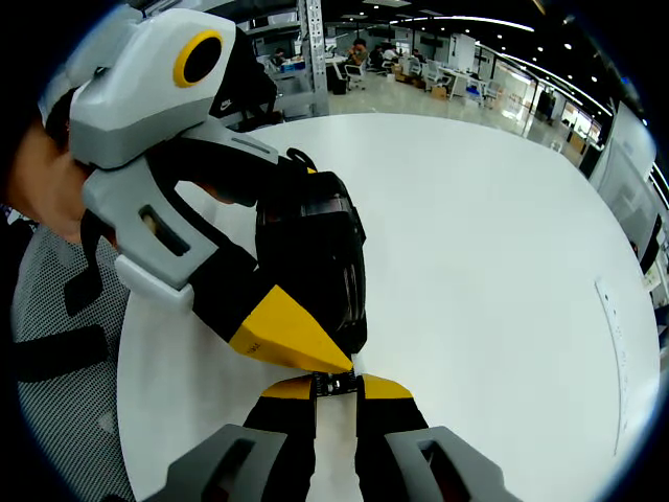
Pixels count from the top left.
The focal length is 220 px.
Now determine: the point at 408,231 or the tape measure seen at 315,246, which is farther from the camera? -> That would be the point at 408,231.
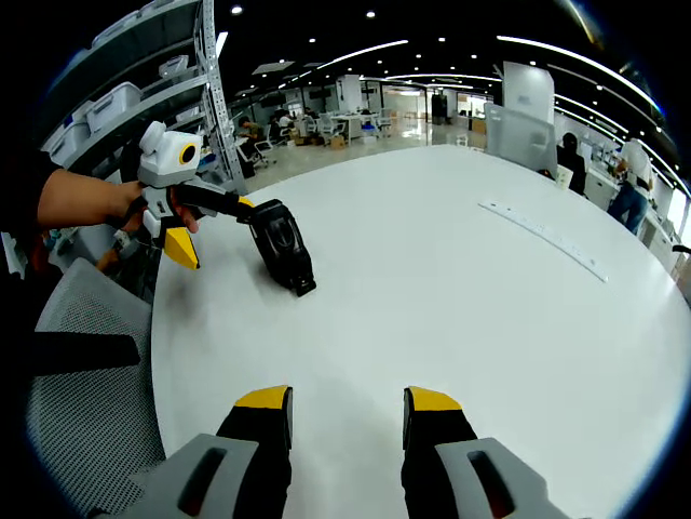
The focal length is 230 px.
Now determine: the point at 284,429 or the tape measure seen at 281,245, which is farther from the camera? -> That would be the tape measure seen at 281,245.
